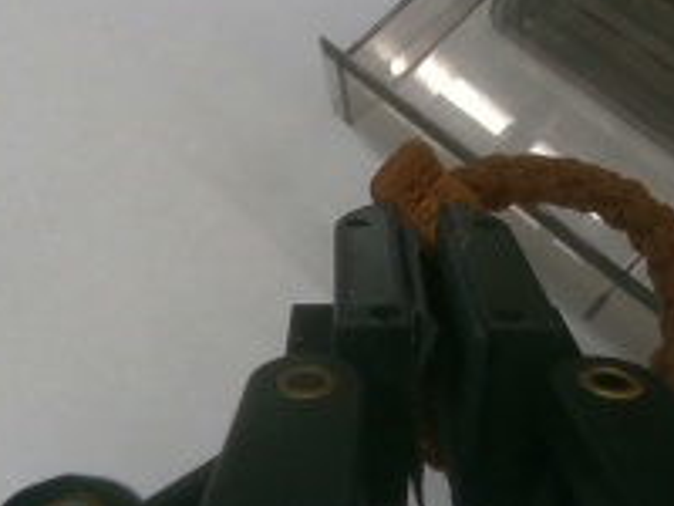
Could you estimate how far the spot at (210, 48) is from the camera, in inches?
9.1in

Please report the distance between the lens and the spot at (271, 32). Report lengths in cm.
23.4cm

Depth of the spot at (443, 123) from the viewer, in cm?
21.8cm

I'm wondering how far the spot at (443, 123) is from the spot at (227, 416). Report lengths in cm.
10.4cm

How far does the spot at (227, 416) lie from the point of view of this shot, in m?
0.187m

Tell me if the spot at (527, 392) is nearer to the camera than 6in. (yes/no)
Yes

